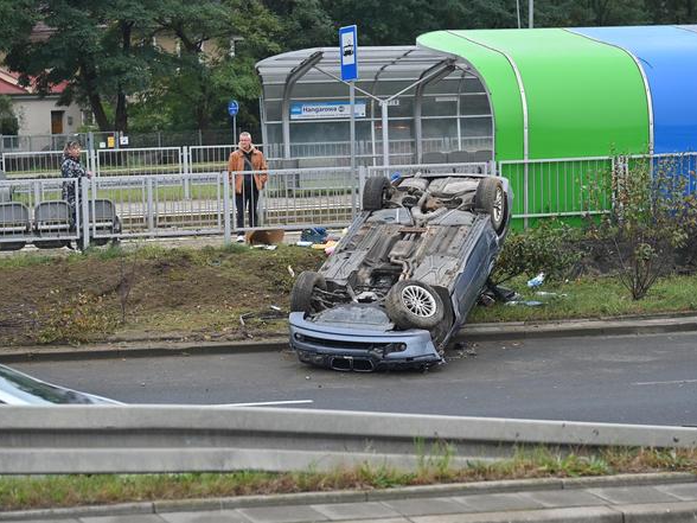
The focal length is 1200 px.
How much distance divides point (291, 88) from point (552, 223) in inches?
471

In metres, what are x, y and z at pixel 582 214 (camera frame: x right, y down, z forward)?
(3.81, -0.77, 19.59)

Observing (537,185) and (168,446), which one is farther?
(537,185)

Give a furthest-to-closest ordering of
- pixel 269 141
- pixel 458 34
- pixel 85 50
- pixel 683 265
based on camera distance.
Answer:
pixel 85 50, pixel 269 141, pixel 458 34, pixel 683 265

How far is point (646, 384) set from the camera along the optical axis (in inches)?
483

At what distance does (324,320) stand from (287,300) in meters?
3.69

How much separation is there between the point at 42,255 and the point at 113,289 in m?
1.84

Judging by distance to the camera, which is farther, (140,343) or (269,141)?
(269,141)

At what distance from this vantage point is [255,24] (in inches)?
2327

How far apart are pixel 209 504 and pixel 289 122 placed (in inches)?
939

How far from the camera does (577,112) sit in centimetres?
2106

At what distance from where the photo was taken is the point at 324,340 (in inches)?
503

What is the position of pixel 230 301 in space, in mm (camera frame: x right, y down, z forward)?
(-1620, 553, 16516)

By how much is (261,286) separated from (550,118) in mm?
6899

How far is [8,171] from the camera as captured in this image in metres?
32.1

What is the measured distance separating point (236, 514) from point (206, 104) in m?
55.3

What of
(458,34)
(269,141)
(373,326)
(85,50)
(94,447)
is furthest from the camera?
(85,50)

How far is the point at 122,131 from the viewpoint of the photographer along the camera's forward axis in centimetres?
5900

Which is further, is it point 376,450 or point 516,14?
point 516,14

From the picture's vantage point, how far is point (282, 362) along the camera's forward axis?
14.0 meters

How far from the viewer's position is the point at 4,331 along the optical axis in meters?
14.9

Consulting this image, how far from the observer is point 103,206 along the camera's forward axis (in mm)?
18656

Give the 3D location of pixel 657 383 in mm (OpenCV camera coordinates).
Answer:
(3163, 1251, 12320)
